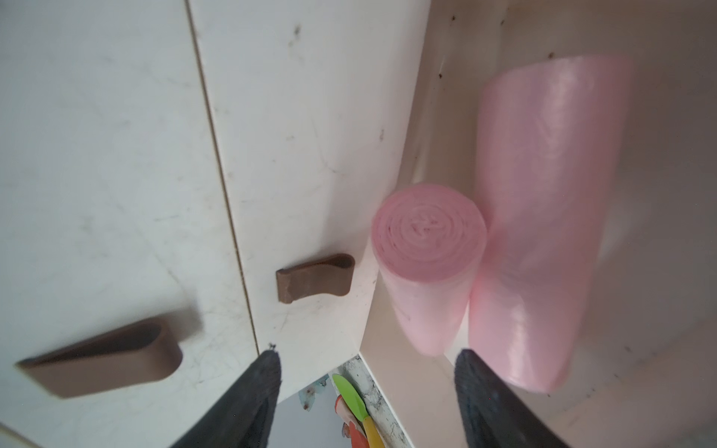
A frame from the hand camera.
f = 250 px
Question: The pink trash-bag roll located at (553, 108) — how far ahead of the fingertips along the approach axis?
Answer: approximately 3.5 cm

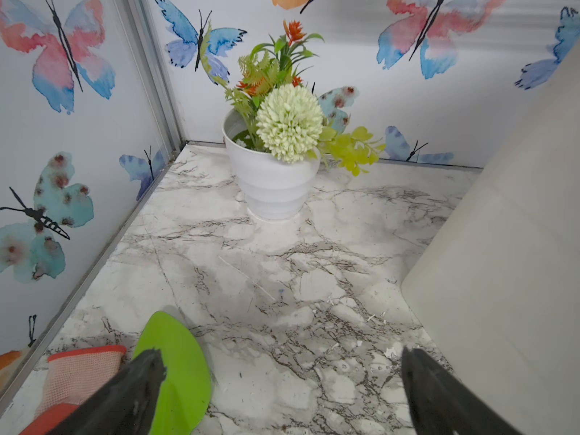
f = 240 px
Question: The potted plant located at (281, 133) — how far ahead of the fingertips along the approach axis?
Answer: approximately 16.8 cm

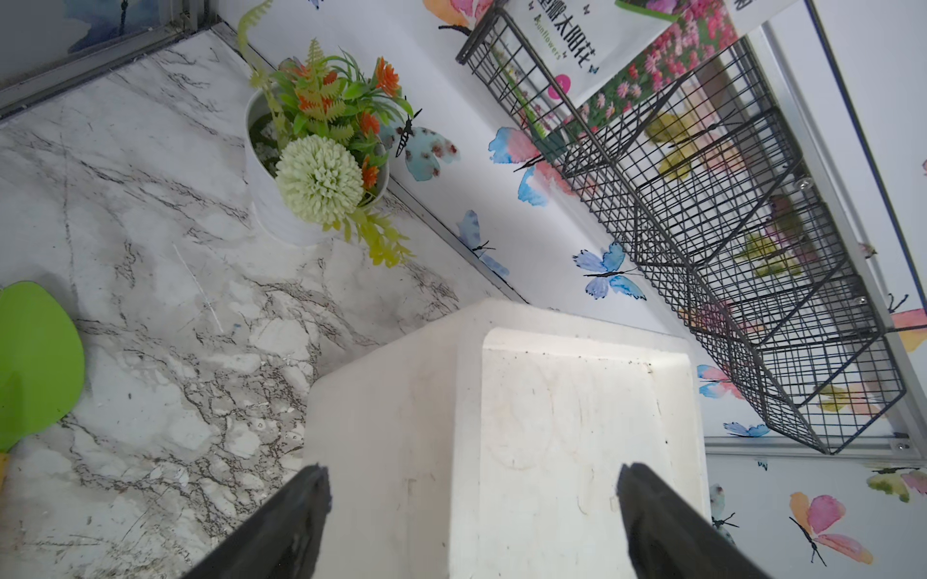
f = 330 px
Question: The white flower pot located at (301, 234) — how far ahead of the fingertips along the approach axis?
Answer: approximately 27.2 cm

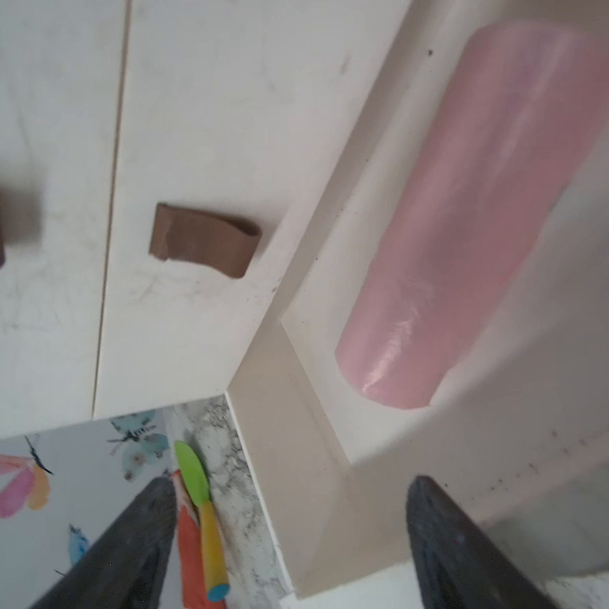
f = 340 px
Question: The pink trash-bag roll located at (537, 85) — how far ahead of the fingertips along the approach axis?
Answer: approximately 5.2 cm

